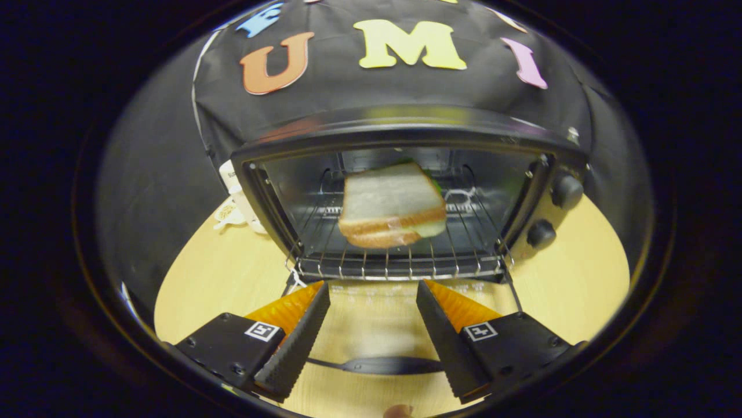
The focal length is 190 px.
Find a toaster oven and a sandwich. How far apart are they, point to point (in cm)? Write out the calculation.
Toaster oven: pixel (506, 167), depth ≈ 16.3 cm
Sandwich: pixel (392, 215), depth ≈ 17.3 cm
Gap across the image ≈ 13.9 cm
Depth gap = 17.3 - 16.3 = 1.0 cm
Total distance = √(gap across the image² + depth gap²) = √(13.9² + 1.0²) = 13.9 cm
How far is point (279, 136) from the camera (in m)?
0.122
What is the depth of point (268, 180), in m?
0.155
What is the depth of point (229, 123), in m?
0.510
